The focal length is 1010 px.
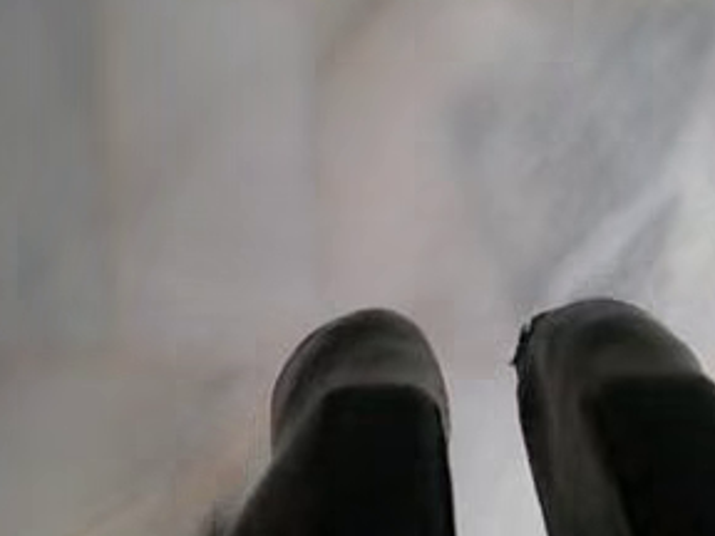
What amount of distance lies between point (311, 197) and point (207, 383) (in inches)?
5.41

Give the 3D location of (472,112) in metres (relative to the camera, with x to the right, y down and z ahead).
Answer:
(0.074, -0.099, 0.638)

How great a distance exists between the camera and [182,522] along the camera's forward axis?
639 mm

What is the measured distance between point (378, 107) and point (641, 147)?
0.556 ft

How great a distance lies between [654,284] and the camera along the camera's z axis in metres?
0.634

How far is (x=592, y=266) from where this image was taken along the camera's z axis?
0.635 metres

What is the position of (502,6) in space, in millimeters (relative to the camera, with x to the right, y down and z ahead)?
(93, -168, 638)

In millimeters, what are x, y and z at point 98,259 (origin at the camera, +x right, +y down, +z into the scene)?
(-170, -5, 646)

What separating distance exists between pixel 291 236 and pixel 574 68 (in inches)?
8.31

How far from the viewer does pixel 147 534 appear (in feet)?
2.098

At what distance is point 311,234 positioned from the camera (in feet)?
2.102

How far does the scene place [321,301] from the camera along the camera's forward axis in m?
0.640

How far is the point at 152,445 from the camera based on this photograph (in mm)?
641

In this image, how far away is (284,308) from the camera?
0.640 meters

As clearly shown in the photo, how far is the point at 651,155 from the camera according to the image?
0.635 meters

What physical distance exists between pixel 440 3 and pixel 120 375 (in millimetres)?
318

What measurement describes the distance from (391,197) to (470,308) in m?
0.088

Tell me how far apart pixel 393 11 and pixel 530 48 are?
91mm
